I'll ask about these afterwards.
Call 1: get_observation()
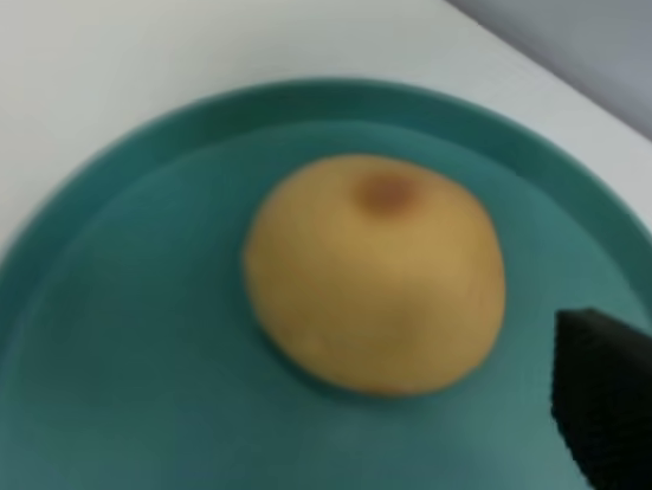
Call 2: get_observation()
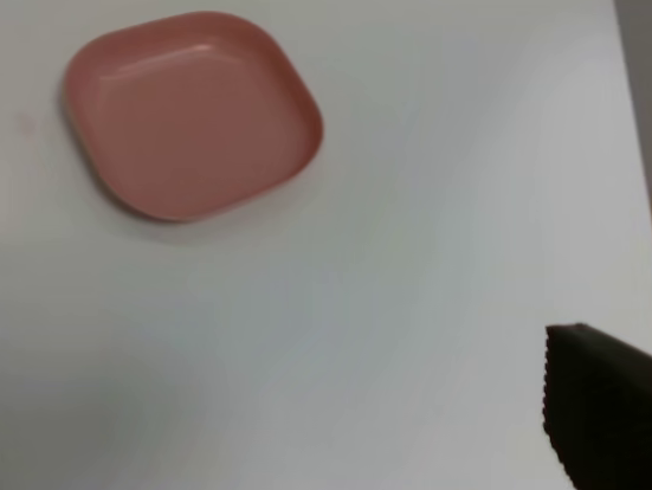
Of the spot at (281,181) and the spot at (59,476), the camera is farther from the spot at (281,181).
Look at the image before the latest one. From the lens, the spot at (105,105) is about 286 millimetres away.
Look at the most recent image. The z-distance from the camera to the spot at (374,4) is 513 millimetres.
